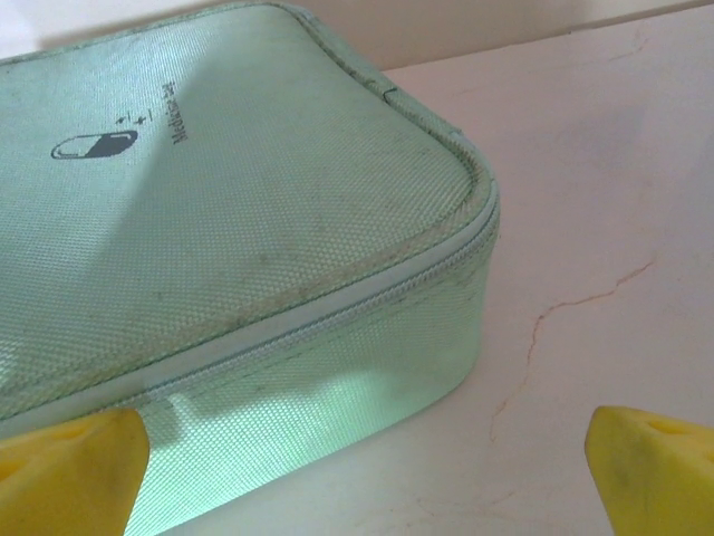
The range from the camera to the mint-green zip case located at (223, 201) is 13 cm.
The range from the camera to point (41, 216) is 14 cm.
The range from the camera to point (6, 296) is 11 cm.
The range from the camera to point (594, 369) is 18 cm.
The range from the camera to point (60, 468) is 7 cm.
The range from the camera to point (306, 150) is 14 cm.
